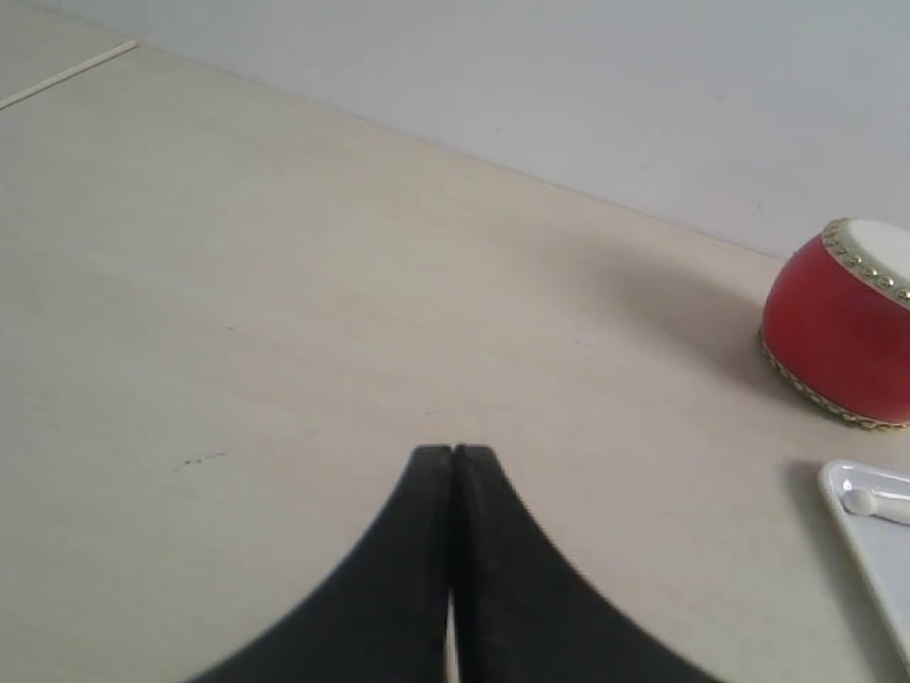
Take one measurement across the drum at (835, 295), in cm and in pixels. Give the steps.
Real span: about 13.5 cm
Edges: (835, 221), (835, 414)
Span in pixels = 414 - 221 = 193 px
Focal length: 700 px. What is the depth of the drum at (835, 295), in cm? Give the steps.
Depth = focal length * real span / span in pixels = 700 * 13.5 / 193 = 49.0 cm
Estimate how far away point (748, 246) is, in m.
0.676
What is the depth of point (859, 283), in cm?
44.9
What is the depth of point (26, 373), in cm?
32.7
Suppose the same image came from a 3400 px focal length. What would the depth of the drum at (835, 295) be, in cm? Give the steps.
Depth = focal length * real span / span in pixels = 3400 * 13.5 / 193 = 237.8 cm
